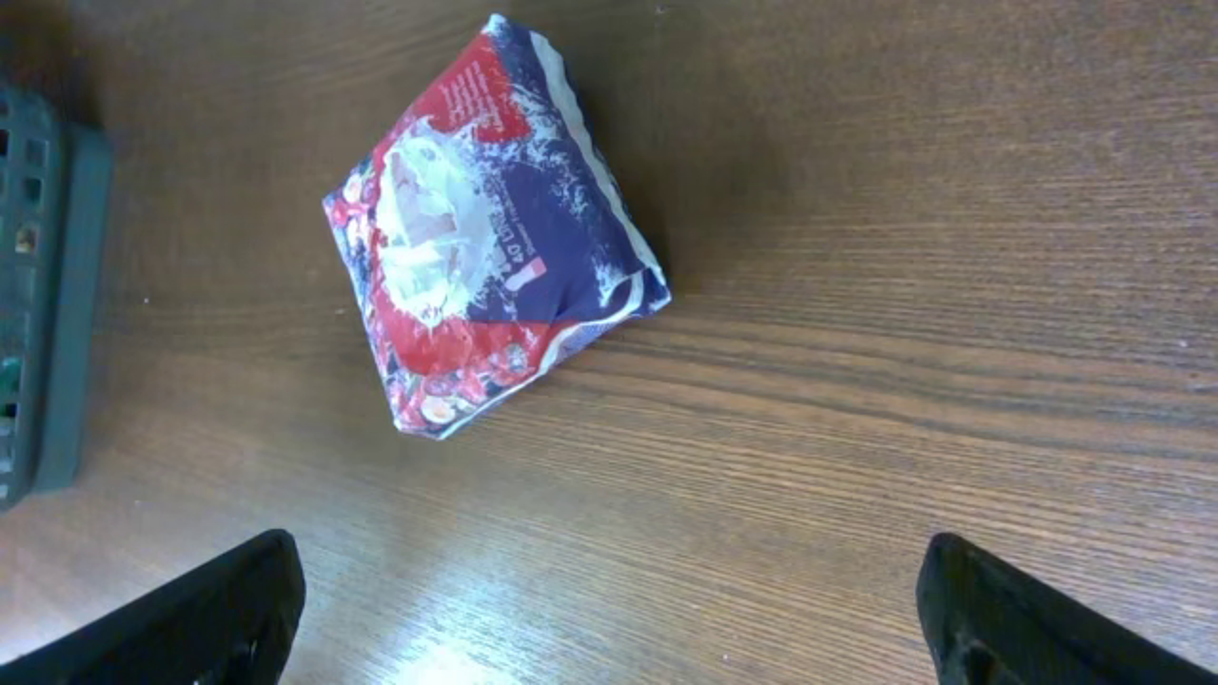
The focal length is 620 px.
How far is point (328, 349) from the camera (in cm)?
36.9
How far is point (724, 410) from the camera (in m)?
0.240
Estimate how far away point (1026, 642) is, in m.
0.071
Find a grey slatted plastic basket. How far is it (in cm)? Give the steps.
Position in the image: (52, 153)
Opposite edges: (56, 115), (56, 486)
Size in the image = 486 - 115 = 371 px
True size ≈ 31.1 cm
Distance from the camera = focal length · true size / size in the image = 620 · 31.1 / 371 = 52.0 cm
